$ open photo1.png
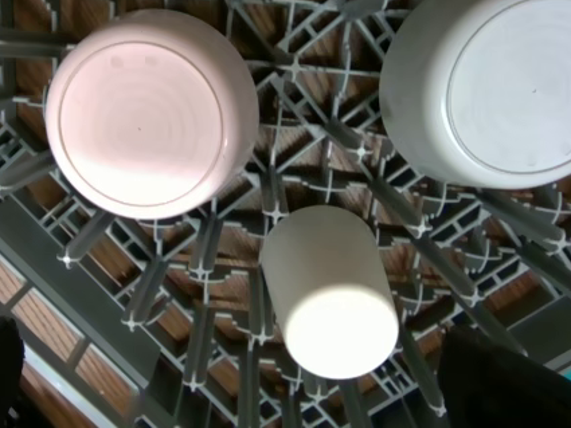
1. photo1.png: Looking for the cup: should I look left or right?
left
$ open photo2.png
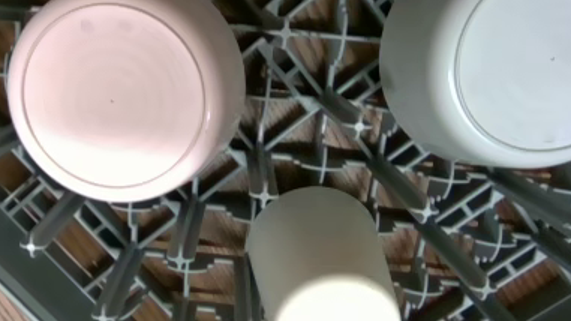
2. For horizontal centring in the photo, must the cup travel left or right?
right
